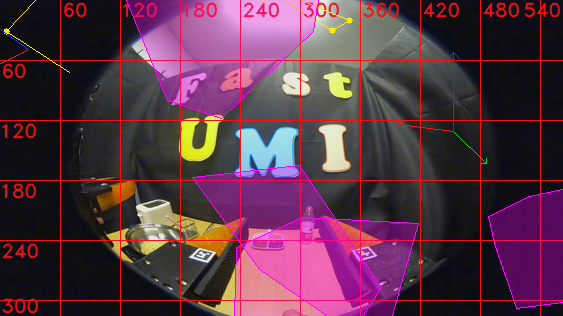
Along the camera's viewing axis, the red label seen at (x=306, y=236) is 55.6 centimeters out.
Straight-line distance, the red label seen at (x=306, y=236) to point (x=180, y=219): 79.4 centimeters.
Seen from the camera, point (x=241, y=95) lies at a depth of 79.0 centimeters.
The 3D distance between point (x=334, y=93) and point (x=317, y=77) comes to 18.1 centimeters.
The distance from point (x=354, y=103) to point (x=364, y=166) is 47.1 centimeters.
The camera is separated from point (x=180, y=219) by 67.8 centimeters.
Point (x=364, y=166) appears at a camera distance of 73.0 centimeters.
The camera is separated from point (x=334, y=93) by 78.1 centimeters.
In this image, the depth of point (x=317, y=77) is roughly 79.4 centimeters.
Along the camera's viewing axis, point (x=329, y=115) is 77.0 centimeters out.
